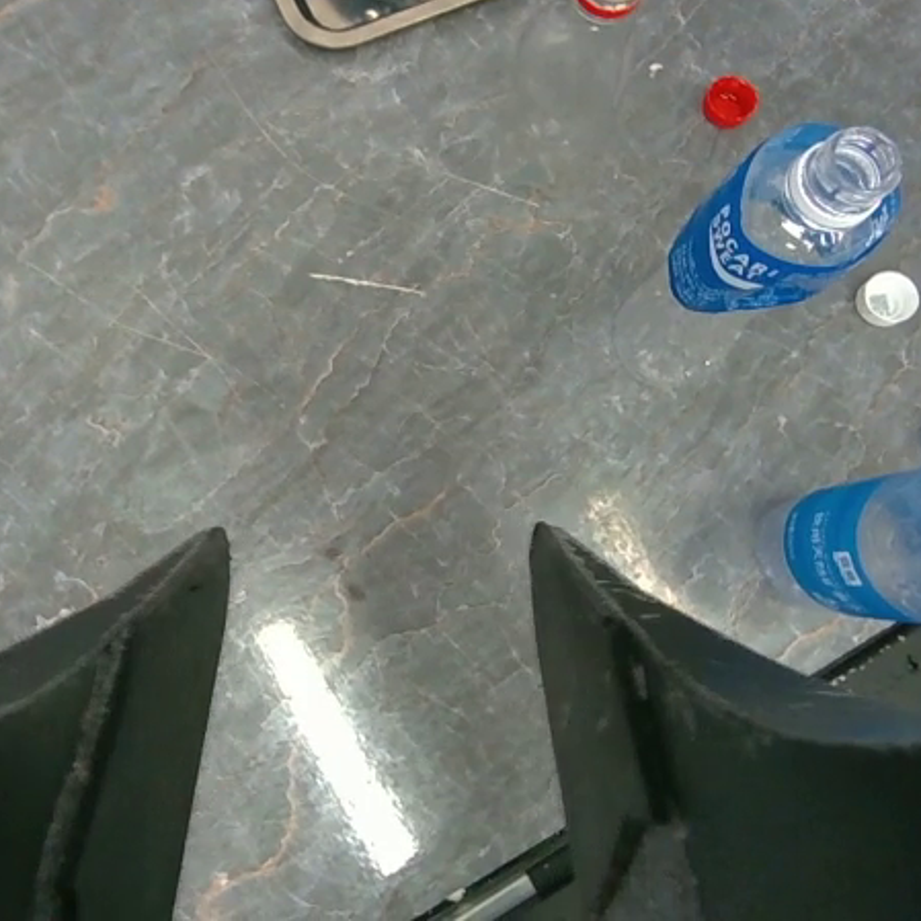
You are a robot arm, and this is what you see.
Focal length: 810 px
Query: If rows were numbered upward starting from the bottom edge, which of the red cap at pixel (731,101) or the white cap at pixel (891,296) would be in a higher-numbered row?
Result: the red cap
Query: Viewed upside down, would the red cap at pixel (731,101) look higher in the photo than the white cap at pixel (891,296)?
Result: no
Query: If a tool must reach the white cap at pixel (891,296) from the side facing the red cap at pixel (731,101), is that left or right, from the camera's view?
Result: left
Query: Sharing only one half of the picture, right or left, which half would mostly leave out the blue-labelled bottle at pixel (809,204)?
Result: left
Query: Would sliding the red cap at pixel (731,101) a little rightward in the image bring it nearer to the white cap at pixel (891,296)?
Result: yes
Query: If you ran np.fliplr on the photo, which side would the blue-labelled bottle at pixel (809,204) appear on, right or left?
Result: left
